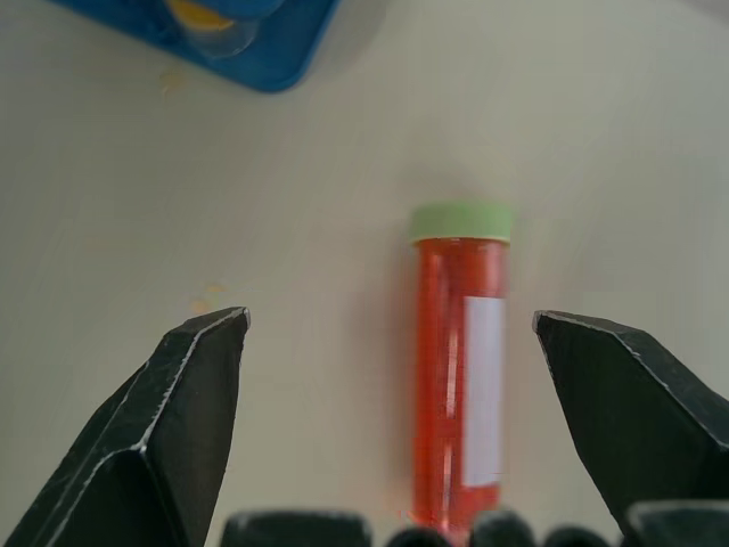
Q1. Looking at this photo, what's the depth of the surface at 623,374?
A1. Close to 7.2 centimetres.

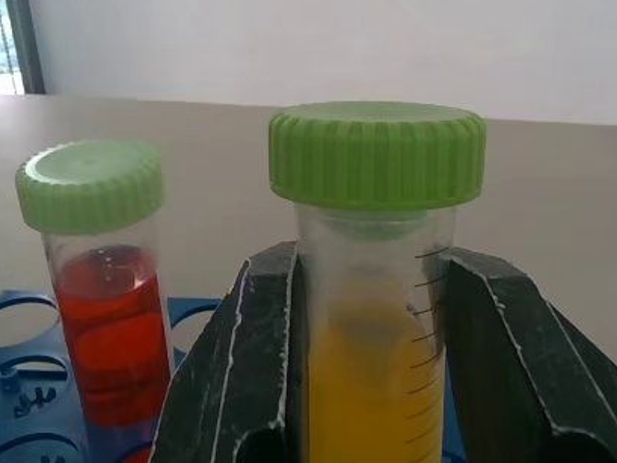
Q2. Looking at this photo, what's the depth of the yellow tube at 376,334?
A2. Close to 9.2 centimetres.

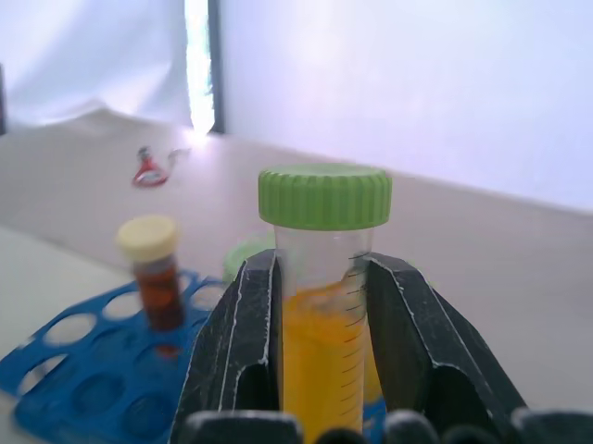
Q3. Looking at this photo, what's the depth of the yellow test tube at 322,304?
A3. Close to 9.3 centimetres.

